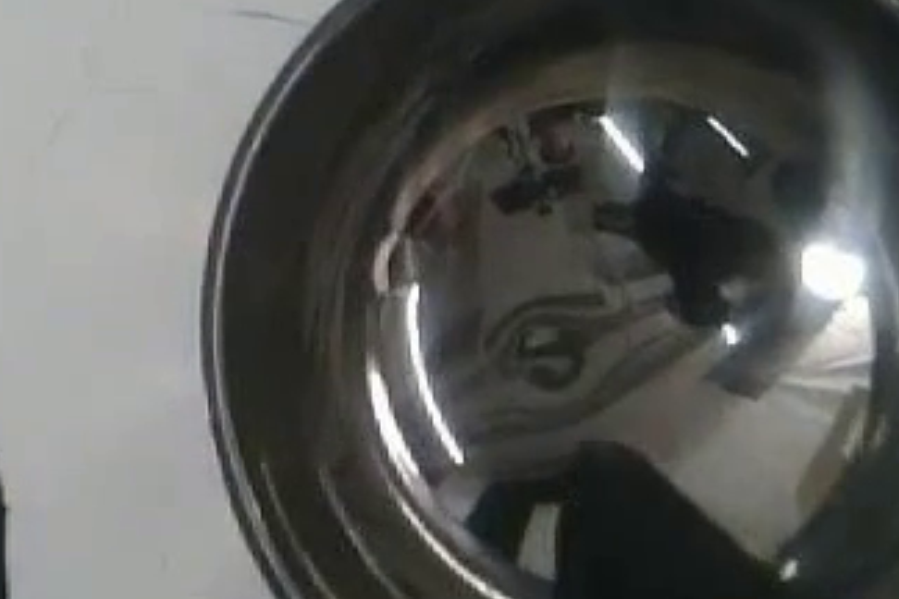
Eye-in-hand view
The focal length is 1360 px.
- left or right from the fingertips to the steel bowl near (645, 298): right
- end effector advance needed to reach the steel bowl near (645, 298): 7.6 cm
